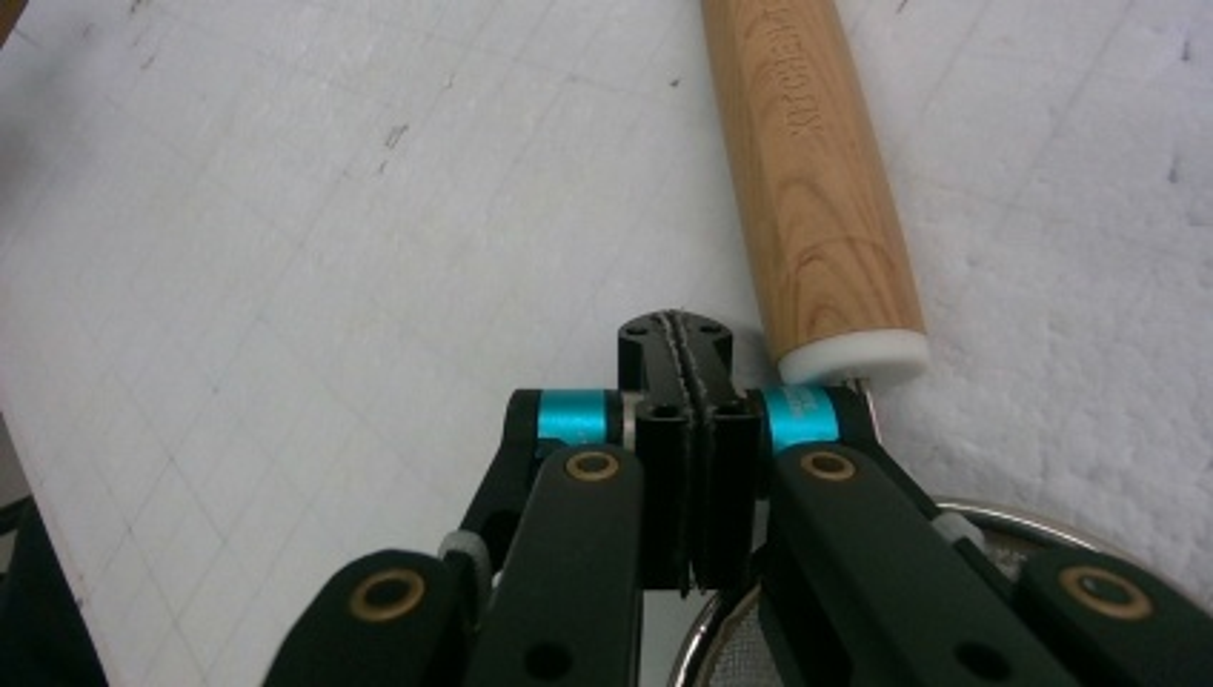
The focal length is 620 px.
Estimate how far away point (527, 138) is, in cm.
14.6
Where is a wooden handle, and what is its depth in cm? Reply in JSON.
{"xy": [808, 173], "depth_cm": 9.1}
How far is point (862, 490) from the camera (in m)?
0.064
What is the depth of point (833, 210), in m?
0.088
